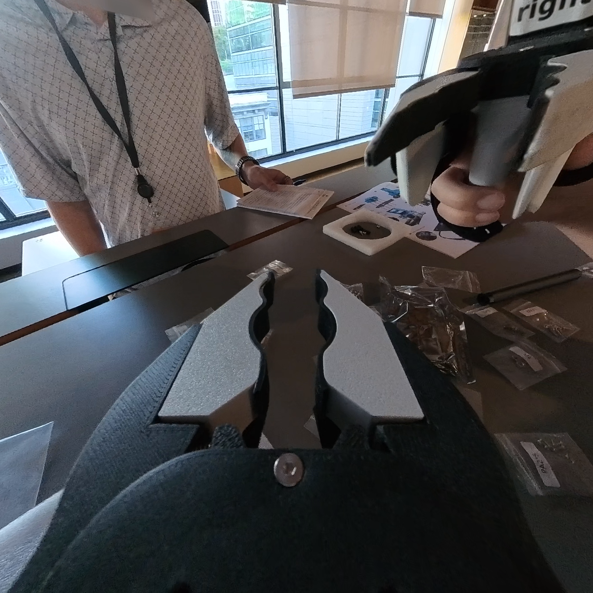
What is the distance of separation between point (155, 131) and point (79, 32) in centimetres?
16.4

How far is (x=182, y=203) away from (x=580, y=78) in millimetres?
677

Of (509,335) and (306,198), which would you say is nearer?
(509,335)

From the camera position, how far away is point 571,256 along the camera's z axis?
0.385m

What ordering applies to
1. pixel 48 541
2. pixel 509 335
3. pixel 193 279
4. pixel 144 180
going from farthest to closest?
pixel 144 180, pixel 193 279, pixel 509 335, pixel 48 541

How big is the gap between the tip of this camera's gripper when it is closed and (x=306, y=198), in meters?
0.488

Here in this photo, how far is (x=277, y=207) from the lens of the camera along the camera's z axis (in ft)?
1.876

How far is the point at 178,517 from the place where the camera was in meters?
0.044

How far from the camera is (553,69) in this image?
0.104 m

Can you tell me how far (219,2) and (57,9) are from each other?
3473 millimetres

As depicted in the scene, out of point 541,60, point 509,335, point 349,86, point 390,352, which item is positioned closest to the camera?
point 390,352

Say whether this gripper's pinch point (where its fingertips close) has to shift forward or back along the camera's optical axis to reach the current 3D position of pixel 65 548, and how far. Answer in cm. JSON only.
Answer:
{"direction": "back", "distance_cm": 10.9}

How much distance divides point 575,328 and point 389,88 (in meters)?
6.012

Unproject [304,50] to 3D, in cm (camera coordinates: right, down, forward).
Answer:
(10.5, -315.4, 318.5)

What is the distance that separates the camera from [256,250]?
1.461ft

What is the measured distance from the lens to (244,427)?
0.247ft

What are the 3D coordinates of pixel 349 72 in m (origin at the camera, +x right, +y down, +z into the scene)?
(0.792, -3.370, 3.742)

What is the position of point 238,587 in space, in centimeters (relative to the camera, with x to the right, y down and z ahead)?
(-0.9, 4.4, 3.7)

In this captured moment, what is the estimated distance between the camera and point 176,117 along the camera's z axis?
0.544 meters

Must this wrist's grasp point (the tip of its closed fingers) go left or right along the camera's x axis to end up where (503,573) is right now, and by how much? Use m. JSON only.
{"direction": "right", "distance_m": 0.033}

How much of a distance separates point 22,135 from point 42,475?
66.1 cm

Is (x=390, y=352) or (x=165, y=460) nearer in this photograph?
(x=165, y=460)

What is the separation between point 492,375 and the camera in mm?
245

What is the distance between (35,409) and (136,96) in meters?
0.575

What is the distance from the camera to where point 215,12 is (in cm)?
265.1

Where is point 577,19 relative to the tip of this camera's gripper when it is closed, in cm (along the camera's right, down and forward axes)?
(15.8, -14.1, -1.3)

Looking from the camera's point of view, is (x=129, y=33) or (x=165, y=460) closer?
(x=165, y=460)
